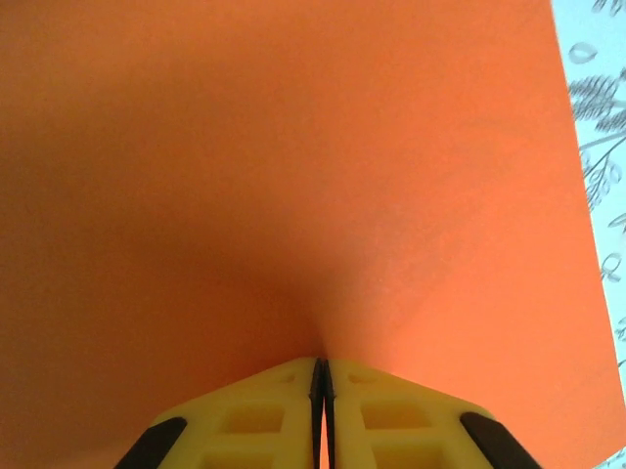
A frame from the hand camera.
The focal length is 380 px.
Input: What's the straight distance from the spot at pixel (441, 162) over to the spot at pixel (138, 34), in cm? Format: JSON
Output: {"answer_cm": 6.6}
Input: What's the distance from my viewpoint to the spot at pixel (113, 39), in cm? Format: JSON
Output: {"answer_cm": 6.6}
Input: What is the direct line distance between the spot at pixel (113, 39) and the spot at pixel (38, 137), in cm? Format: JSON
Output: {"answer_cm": 2.2}
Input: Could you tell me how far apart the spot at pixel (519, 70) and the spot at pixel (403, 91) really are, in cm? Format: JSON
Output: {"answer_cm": 2.8}
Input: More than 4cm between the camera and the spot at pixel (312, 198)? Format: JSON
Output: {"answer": true}
